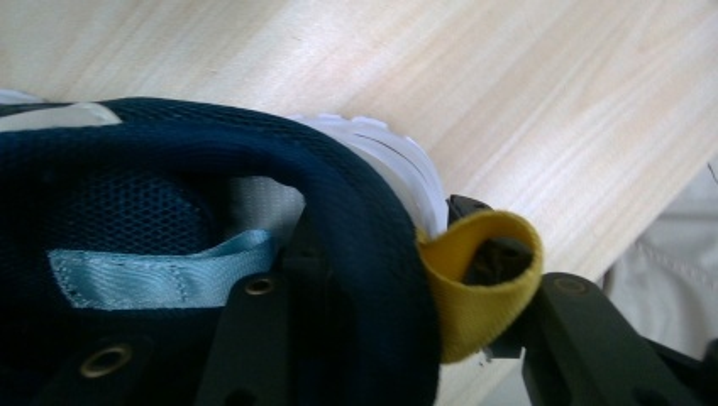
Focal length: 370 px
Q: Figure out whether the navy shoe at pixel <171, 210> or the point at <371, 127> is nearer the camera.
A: the navy shoe at pixel <171, 210>
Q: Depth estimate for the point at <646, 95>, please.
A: ~17.2 cm
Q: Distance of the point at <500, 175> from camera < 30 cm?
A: yes
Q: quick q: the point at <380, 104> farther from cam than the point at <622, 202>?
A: no
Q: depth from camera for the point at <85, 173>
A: ~8.3 cm
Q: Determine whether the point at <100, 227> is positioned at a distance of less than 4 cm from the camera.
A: no
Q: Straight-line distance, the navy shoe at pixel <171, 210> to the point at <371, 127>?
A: ~8.5 cm
